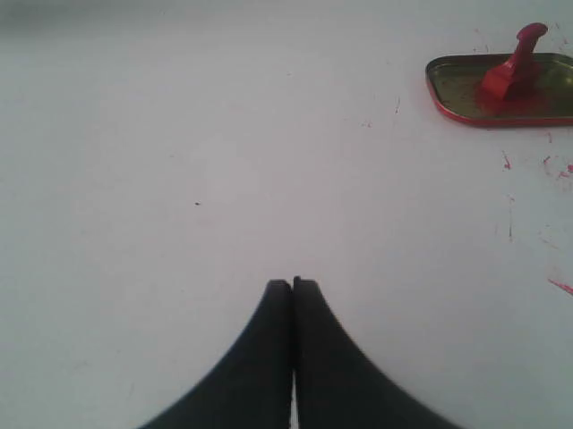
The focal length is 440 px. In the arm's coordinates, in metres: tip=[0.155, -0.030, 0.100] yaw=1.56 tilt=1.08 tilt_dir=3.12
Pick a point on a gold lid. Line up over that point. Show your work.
Gold lid: pixel (456, 87)
Where the gripper would land: (283, 416)
Error right in the image ≈ 0.135 m
Error up in the image ≈ 0.242 m
Image right, in the arm's axes = (cos(yaw), sin(yaw)) = (cos(1.56), sin(1.56)) = (0.011, 1.000)
Image up, in the arm's axes = (-sin(yaw), cos(yaw)) = (-1.000, 0.011)
Move = error right × image right + error up × image up = 0.135 × (0.011, 1.000) + 0.242 × (-1.000, 0.011) = (-0.241, 0.138) m
New position = tip + move = (0.155, -0.030) + (-0.241, 0.138) = (-0.086, 0.108) m
Distance to move = √((-0.241)² + 0.138²) = 0.278 m
Already lined up (within 0.02 m)? 0.278 ≥ 0.02, so no
